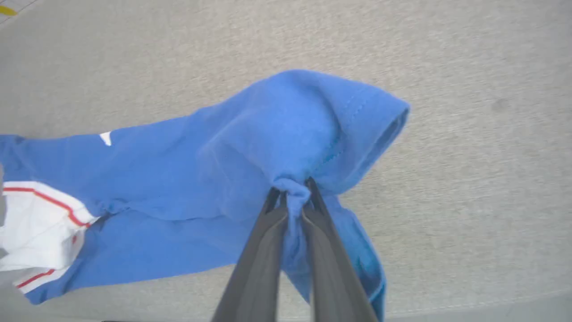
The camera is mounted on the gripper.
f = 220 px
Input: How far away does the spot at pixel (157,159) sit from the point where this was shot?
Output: Around 7.8 in
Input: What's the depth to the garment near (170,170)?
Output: Around 7.7 in
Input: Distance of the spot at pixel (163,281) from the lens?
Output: Around 8.5 in
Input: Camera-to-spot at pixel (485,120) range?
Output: Around 6.3 in
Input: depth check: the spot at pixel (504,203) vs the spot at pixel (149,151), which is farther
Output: The spot at pixel (149,151)
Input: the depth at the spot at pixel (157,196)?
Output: Around 7.9 in
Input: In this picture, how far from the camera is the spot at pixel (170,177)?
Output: Around 7.7 in
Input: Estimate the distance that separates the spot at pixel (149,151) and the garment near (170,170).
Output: Around 1.0 in
